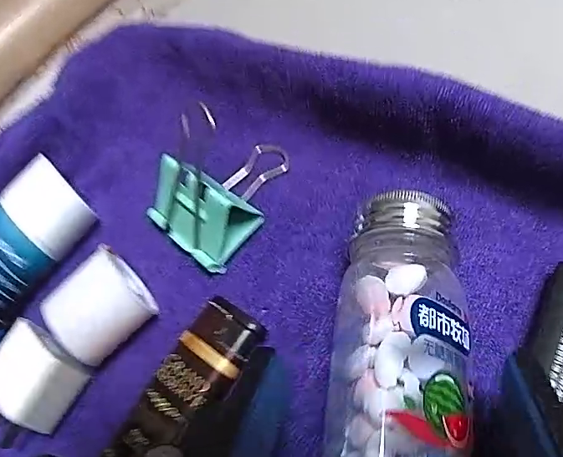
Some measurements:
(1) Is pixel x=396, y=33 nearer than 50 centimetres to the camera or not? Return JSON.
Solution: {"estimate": true}
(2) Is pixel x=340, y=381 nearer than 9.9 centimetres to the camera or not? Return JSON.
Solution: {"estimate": false}
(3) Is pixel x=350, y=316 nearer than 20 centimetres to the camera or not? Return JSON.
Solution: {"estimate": true}
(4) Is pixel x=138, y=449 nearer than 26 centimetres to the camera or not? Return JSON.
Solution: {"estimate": true}
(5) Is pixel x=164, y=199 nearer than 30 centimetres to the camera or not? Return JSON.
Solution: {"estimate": true}
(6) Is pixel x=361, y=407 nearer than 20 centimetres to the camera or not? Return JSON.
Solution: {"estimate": true}
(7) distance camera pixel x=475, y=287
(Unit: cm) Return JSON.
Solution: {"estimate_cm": 14.9}
